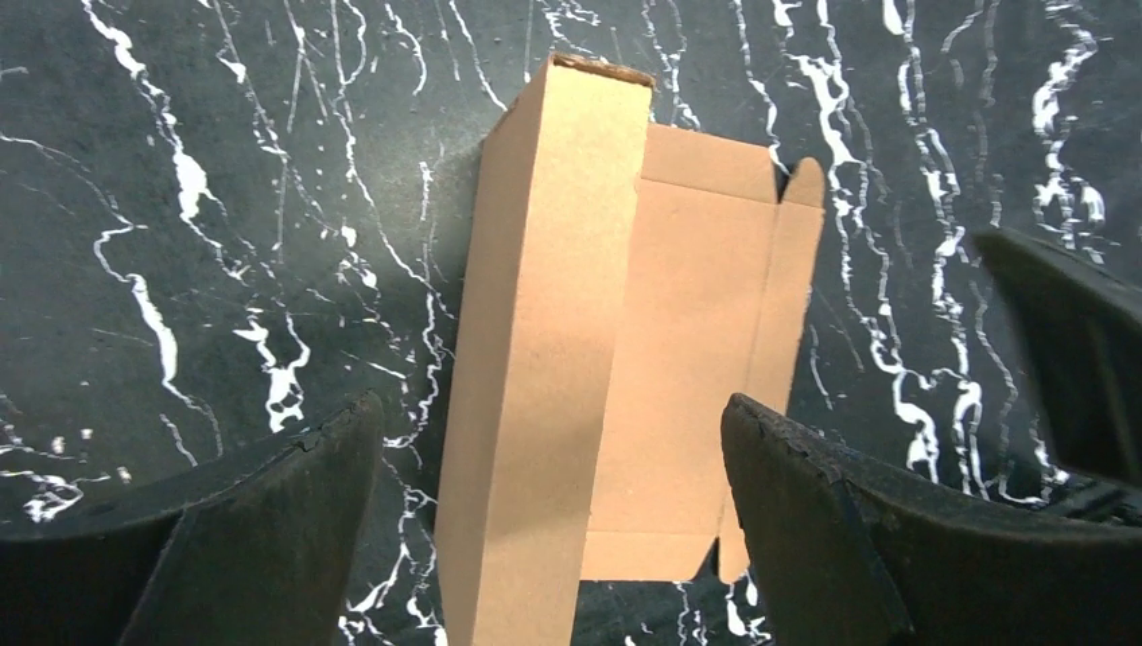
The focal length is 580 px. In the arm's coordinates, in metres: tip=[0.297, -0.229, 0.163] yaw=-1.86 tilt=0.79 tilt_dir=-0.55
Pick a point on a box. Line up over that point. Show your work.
Box: pixel (568, 342)
Spot straight below the gripper: (539, 386)
Gap right in the image: about 0.009 m
Gap up in the image: about 0.012 m
Image right, in the arm's axes = (cos(yaw), sin(yaw)) = (cos(-1.86), sin(-1.86)) = (-0.285, -0.958)
Image up, in the arm's axes = (-sin(yaw), cos(yaw)) = (0.958, -0.285)
Move = gap right * image right + gap up * image up = 0.009 * (-0.285, -0.958) + 0.012 * (0.958, -0.285) = (0.009, -0.012) m
Goal = tip + move = (0.297, -0.229) + (0.009, -0.012) = (0.306, -0.241) m
Length of the move = sqrt(0.009^2 + (-0.012)^2) = 0.015 m
Already lined up (within 0.02 m)? 0.015 < 0.02, so yes
